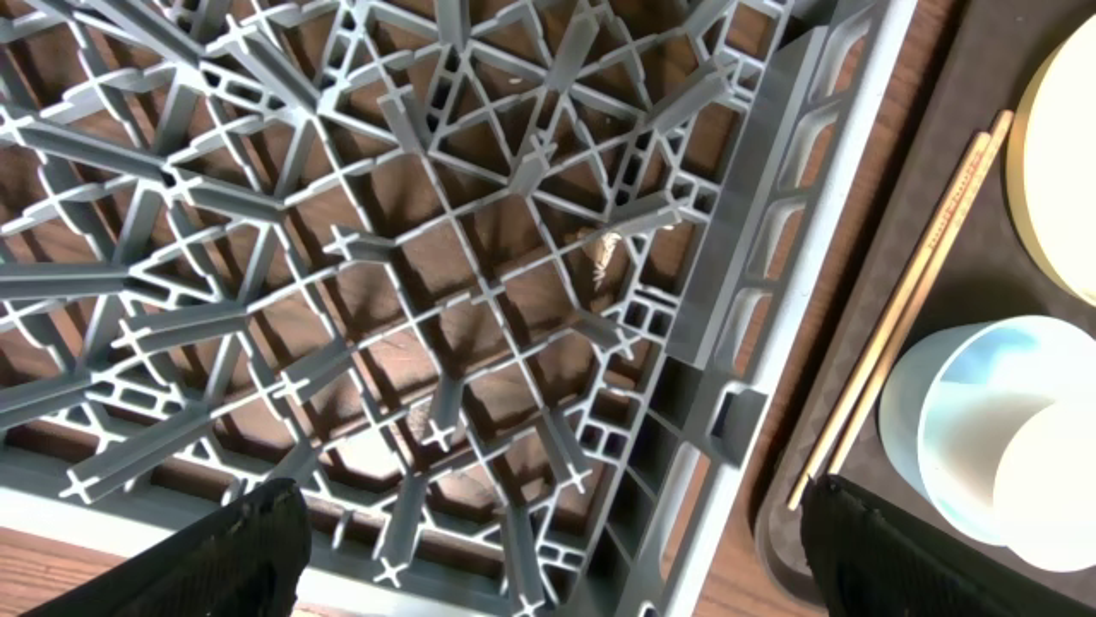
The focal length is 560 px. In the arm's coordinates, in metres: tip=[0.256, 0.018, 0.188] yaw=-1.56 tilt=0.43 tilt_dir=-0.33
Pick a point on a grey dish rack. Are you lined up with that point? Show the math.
Grey dish rack: at (716, 324)
Going straight down, the gripper lands at: (491, 352)
Error right in the picture: about 0.098 m
Error up in the picture: about 0.020 m
Picture right, in the arm's axes = (cos(yaw), sin(yaw)) = (cos(-1.56), sin(-1.56)) = (0.011, -1.000)
Picture up, in the arm's axes = (-sin(yaw), cos(yaw)) = (1.000, 0.011)
Move = error right * picture right + error up * picture up = 0.098 * (0.011, -1.000) + 0.020 * (1.000, 0.011) = (0.021, -0.098) m
Target = tip + move = (0.256, 0.018) + (0.021, -0.098) = (0.277, -0.080) m
Length of the move = sqrt(0.021^2 + (-0.098)^2) = 0.100 m
Lined up (within 0.02 m)? 0.100 >= 0.02, so no
